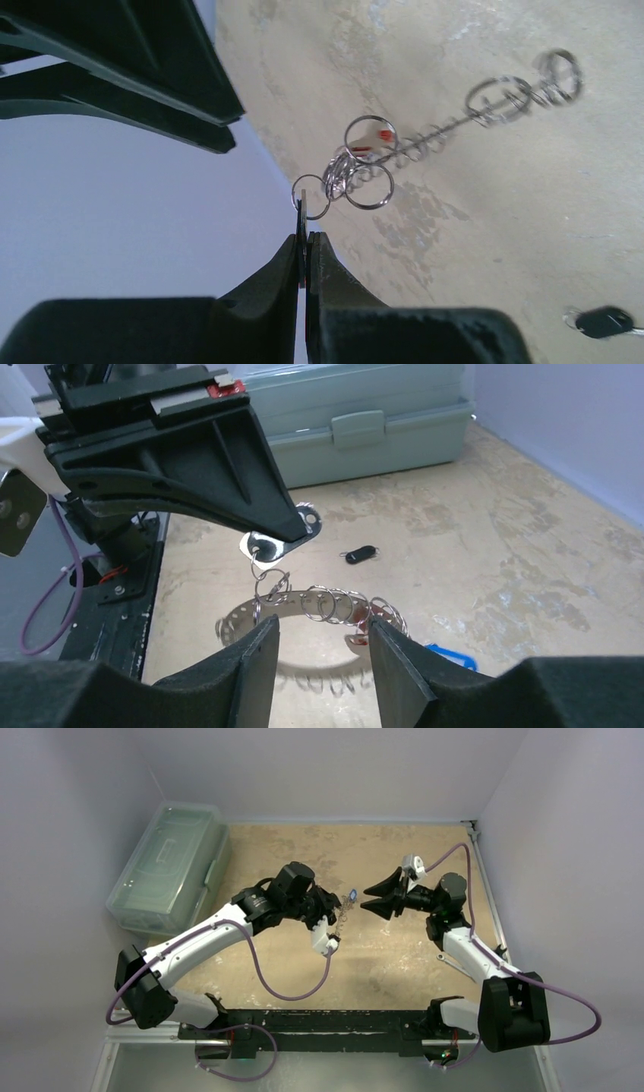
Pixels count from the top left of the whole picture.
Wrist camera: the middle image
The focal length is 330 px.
The lateral shift required before the jaws line up with the black key at (x=360, y=554) is 5 cm right.
The approach depth from the fingertips to the black key at (x=360, y=554) is about 25 cm.
